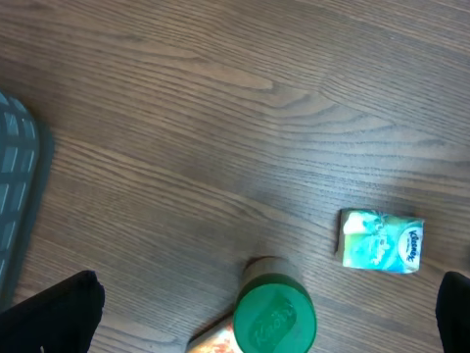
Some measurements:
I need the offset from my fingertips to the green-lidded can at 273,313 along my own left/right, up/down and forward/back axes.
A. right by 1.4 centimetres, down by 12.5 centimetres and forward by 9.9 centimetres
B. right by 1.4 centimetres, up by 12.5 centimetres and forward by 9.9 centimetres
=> A.
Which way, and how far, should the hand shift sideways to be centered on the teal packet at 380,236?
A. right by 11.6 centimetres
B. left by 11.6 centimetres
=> A.
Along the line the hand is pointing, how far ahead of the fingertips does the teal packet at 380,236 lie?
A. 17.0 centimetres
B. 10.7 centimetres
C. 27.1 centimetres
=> A.
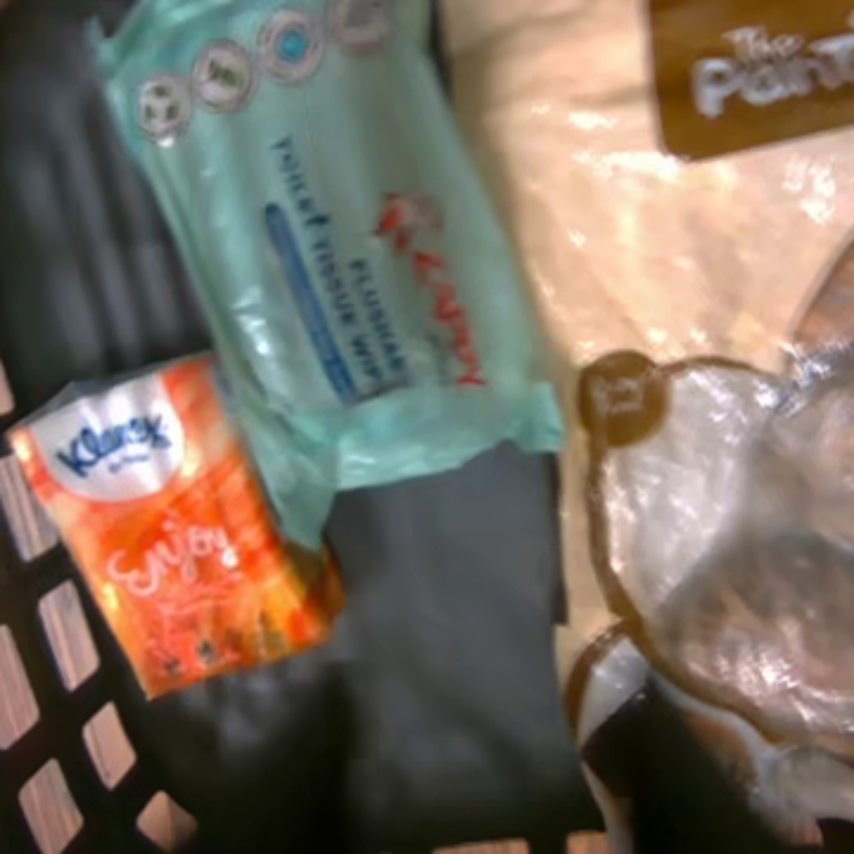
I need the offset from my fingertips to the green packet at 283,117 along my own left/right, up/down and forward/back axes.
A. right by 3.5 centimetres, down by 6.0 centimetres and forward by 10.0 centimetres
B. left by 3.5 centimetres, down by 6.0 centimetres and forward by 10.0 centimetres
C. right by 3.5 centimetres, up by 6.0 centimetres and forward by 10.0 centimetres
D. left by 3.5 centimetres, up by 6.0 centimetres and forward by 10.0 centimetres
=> D.
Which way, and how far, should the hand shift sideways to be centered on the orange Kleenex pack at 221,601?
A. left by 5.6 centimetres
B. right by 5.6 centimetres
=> A.
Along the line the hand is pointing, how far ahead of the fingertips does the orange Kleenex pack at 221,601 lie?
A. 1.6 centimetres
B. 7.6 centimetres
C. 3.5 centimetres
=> B.
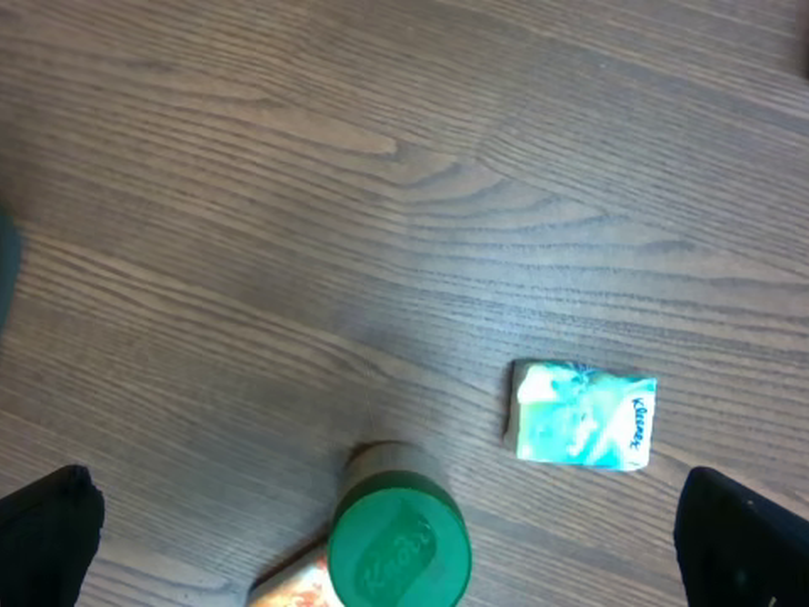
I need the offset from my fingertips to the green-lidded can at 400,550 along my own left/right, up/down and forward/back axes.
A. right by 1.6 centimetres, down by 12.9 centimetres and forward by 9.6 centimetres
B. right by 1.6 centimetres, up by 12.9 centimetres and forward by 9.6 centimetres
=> A.
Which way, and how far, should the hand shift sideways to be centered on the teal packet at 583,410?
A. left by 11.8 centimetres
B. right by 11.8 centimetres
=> B.
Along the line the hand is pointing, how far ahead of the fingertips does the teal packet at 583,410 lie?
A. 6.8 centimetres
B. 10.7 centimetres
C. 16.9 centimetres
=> C.
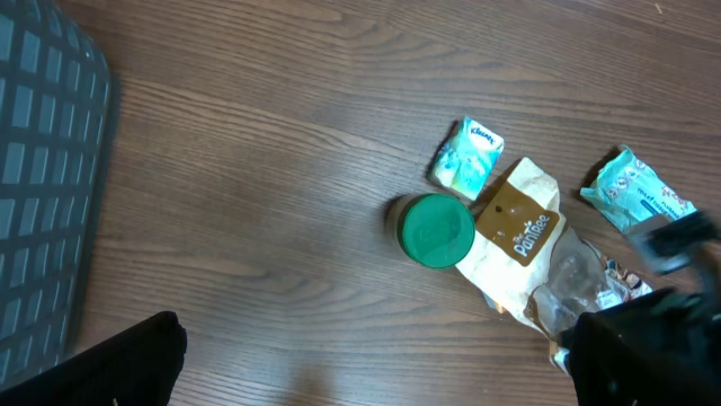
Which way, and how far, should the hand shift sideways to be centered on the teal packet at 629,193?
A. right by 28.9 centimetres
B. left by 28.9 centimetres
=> A.
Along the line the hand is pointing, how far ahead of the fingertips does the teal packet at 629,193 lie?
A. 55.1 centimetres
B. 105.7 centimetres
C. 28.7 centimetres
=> C.
